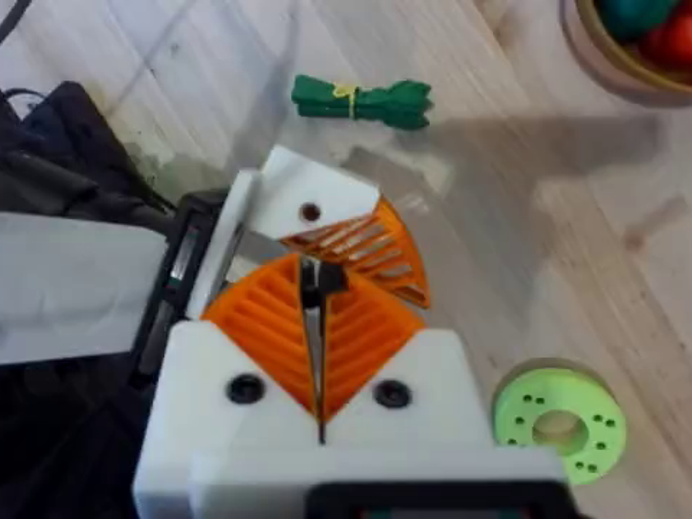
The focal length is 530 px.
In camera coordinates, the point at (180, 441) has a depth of 12.4 cm.
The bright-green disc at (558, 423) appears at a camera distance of 40.9 cm.
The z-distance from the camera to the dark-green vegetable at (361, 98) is 37.1 cm.
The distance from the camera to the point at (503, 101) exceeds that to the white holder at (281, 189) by 14.4 cm.
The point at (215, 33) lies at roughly 40.2 cm from the camera.
